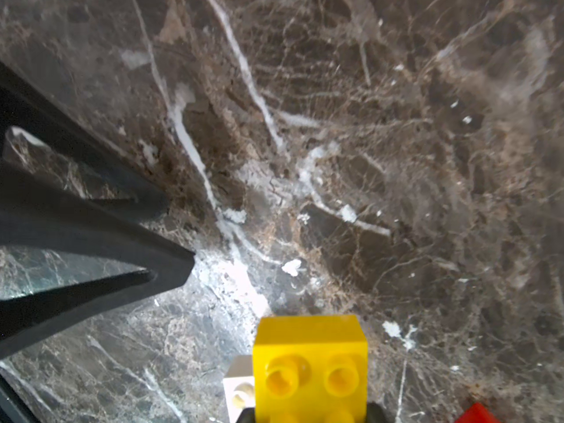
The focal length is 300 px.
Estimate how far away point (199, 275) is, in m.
0.163
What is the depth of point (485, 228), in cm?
15.0
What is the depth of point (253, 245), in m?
0.158
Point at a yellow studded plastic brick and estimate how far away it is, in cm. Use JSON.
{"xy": [310, 351], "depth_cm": 8.1}
